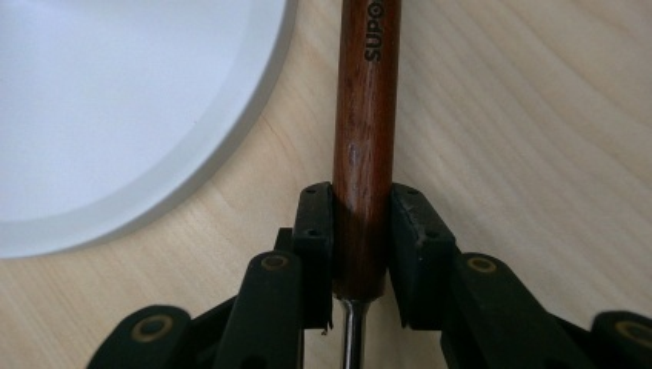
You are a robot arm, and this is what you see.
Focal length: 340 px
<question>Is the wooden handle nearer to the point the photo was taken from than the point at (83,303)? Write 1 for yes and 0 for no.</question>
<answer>1</answer>
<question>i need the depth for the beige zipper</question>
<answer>Not in this picture</answer>
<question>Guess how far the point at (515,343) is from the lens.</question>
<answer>4.8 centimetres</answer>
